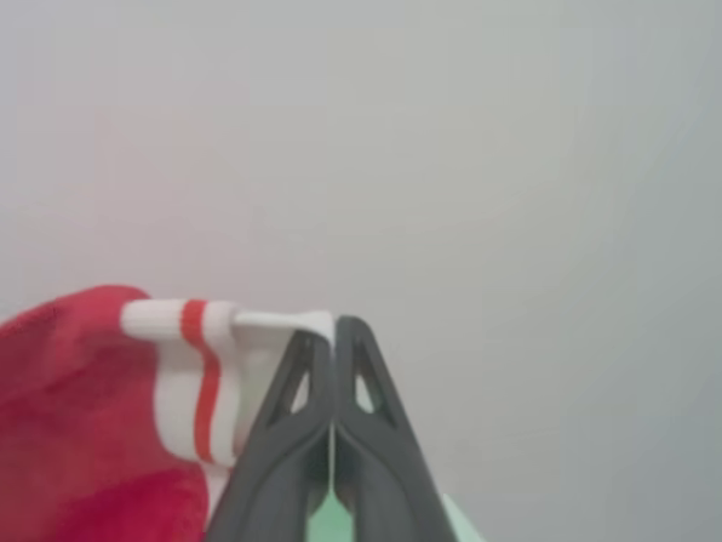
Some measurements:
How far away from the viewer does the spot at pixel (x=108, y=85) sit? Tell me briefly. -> Depth: 26.8 cm.
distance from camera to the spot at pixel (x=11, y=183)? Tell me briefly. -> It's roughly 27.9 cm from the lens.
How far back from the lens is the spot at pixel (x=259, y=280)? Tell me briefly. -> It's 28.9 cm away.
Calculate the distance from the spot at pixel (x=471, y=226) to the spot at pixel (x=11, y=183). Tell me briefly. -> I'd say 22.0 cm.
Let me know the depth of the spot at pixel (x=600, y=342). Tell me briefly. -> Estimated at 28.7 cm.
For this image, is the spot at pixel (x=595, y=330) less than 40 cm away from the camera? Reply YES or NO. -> YES.
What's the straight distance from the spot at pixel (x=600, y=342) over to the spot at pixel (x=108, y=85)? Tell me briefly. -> It comes to 25.8 cm.
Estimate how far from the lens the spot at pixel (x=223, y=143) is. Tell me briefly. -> 27.1 cm.
